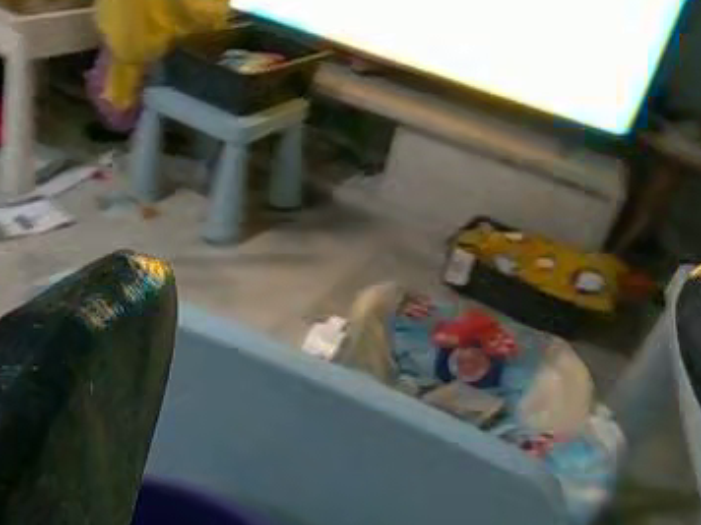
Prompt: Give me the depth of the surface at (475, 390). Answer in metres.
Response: 1.290

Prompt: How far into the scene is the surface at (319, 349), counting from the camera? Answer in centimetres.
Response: 104.9

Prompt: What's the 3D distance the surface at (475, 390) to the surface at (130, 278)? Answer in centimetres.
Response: 123.8

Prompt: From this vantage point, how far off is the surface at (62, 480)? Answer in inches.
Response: 2.7

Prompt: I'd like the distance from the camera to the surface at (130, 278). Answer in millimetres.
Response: 89

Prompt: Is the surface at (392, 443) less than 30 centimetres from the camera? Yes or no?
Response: No

